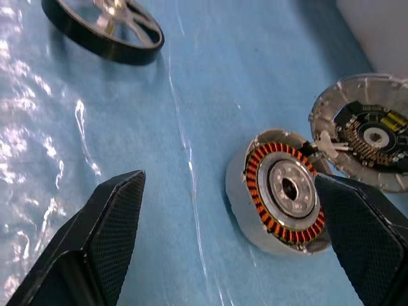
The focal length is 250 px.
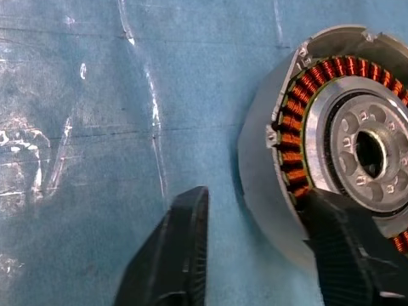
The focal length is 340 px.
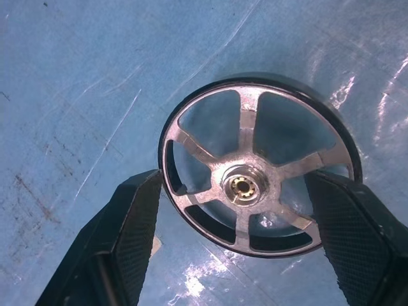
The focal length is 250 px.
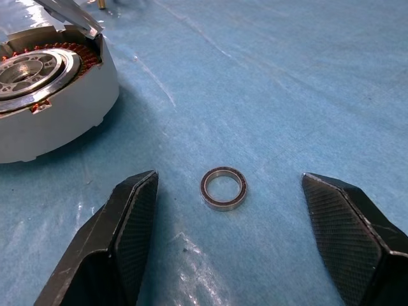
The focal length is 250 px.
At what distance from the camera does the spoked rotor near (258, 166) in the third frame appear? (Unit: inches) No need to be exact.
That's 4 inches.
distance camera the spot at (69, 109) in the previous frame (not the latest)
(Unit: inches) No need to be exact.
I'd estimate 6 inches.
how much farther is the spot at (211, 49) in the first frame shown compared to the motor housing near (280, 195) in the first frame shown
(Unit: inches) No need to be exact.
It's 3 inches farther away.
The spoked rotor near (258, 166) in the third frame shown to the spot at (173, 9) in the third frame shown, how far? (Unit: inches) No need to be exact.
Somewhere around 3 inches.
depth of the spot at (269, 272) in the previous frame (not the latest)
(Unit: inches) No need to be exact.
About 5 inches from the camera.
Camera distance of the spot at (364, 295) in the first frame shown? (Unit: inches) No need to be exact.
Estimated at 3 inches.
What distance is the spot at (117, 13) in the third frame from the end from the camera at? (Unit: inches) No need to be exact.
Around 5 inches.
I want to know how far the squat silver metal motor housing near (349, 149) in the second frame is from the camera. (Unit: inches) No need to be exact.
Roughly 4 inches.
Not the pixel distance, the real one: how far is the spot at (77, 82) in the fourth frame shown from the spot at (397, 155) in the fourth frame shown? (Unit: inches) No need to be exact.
It's about 6 inches.
